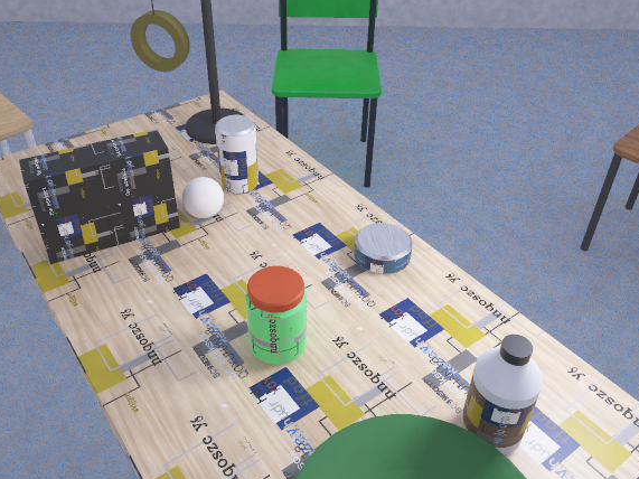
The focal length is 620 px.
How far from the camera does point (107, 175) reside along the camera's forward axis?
871 mm

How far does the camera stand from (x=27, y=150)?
1155 mm

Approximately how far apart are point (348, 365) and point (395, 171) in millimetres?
2095

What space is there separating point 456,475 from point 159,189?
0.563 m

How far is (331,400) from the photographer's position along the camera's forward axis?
74.8 cm

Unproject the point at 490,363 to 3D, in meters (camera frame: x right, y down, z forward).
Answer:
(0.175, 0.126, 0.651)

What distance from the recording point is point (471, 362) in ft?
2.615

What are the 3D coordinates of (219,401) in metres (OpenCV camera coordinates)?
(-0.119, 0.191, 0.743)

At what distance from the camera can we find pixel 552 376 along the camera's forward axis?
0.783 m

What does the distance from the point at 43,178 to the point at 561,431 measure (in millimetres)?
723

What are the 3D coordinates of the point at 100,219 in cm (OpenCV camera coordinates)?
(-32.6, -2.9, 90.9)

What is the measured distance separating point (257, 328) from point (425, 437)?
22.5cm

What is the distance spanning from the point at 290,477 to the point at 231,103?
33.58 inches

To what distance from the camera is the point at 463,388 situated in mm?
766

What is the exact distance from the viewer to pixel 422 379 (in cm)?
77.4

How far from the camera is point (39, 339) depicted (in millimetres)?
2019

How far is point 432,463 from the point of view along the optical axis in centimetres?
68.2
